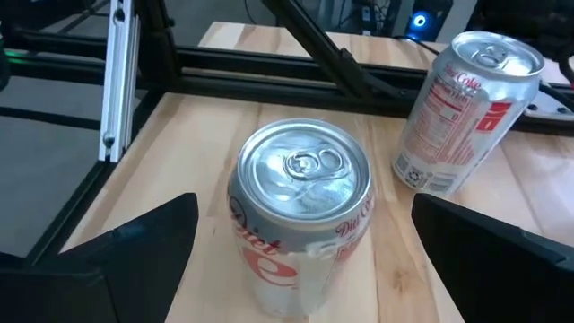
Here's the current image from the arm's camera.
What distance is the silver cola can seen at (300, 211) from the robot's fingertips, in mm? approx. 6 millimetres
